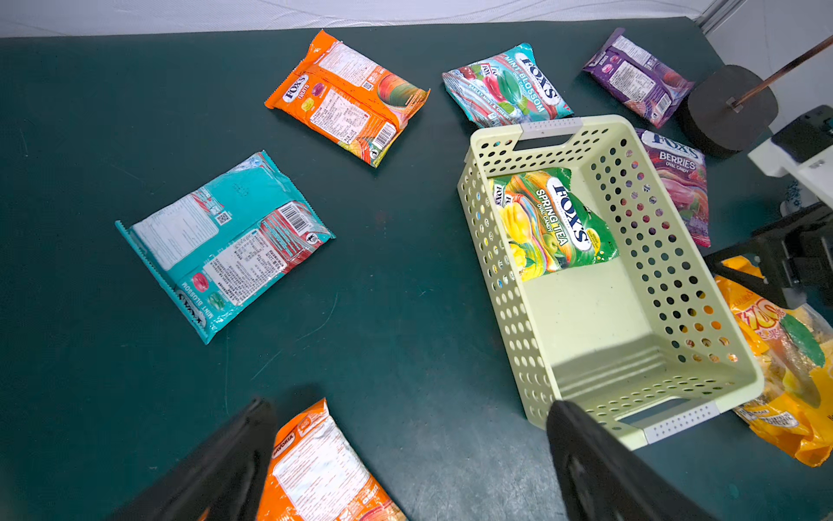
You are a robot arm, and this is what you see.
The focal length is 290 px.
Question: Wrist camera view: which way, up or down, to aim the gripper at the orange packet seen at <345, 96>?
Answer: up

Question: How far forward of the tool tip is the orange packet seen at <345, 96>, along the tool axis in inches? Roughly is fine.
Answer: 14

Question: The distance from the gripper fingertips to the teal packet seen at <224, 241> is what in inches? Roughly is fine.
Answer: 11

Question: how far left-right is the orange packet seen at <345, 96> relative to the hand
[inches] Roughly is fine. Use signs: + is right.
Answer: -3

Question: What's the camera's distance to the Spring Tea packet seen at <559, 235> in inches? Roughly is fine.
Answer: 14

Question: For the next grasp on the pale green basket seen at <623, 337>, shift left or shift right?
Answer: right

